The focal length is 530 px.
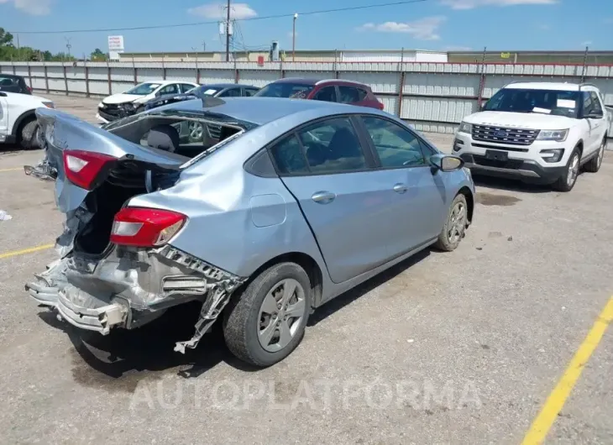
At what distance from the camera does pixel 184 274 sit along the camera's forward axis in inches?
115

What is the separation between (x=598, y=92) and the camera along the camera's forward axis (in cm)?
1071

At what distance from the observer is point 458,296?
472cm

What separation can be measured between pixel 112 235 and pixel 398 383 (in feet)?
6.44

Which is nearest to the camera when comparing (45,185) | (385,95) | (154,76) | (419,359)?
(419,359)

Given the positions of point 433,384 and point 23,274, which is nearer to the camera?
point 433,384

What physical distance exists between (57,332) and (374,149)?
2.78 metres

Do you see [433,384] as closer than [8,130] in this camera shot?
Yes

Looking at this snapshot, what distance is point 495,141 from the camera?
895 cm

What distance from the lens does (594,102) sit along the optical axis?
10266mm

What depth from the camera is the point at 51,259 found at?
525 cm

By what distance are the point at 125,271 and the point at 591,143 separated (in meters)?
9.83

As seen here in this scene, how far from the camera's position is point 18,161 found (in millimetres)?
10922

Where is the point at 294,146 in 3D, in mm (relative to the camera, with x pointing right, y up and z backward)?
(-82, 515, -3568)

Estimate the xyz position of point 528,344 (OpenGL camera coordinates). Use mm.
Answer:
(1638, -901, -3885)

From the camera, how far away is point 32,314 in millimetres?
4113

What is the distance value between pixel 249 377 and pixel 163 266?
0.98 meters

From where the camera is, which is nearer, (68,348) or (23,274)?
(68,348)

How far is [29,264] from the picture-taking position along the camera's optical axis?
5105mm

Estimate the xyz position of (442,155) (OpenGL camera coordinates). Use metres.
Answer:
(1.30, 0.64, -5.04)

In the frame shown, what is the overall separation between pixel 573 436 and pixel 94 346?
3.06 meters

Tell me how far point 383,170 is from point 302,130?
2.97ft

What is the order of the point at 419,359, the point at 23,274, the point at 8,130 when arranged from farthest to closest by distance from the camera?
the point at 8,130 > the point at 23,274 > the point at 419,359
